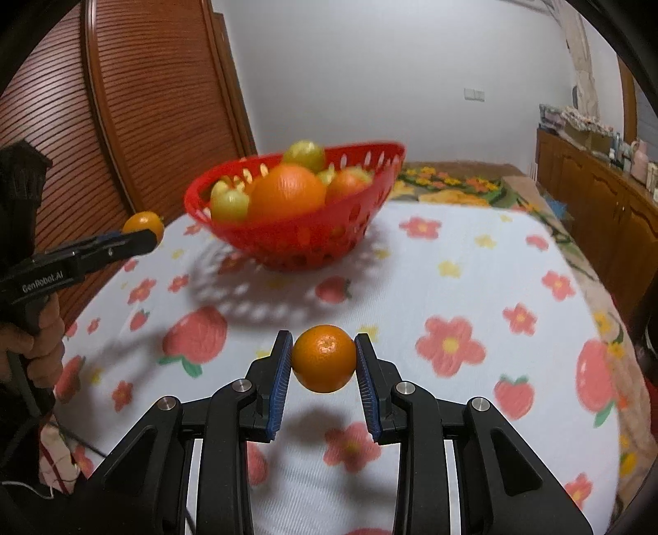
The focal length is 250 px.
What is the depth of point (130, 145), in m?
0.610
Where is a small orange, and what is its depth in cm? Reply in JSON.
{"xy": [323, 355], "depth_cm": 10.4}
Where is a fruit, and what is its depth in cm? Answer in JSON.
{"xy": [291, 190], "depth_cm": 20.4}
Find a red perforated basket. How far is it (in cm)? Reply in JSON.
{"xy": [309, 240], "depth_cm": 20.4}
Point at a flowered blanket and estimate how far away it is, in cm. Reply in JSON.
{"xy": [451, 182], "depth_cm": 103.8}
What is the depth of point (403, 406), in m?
0.072
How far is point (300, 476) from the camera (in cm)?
11.6
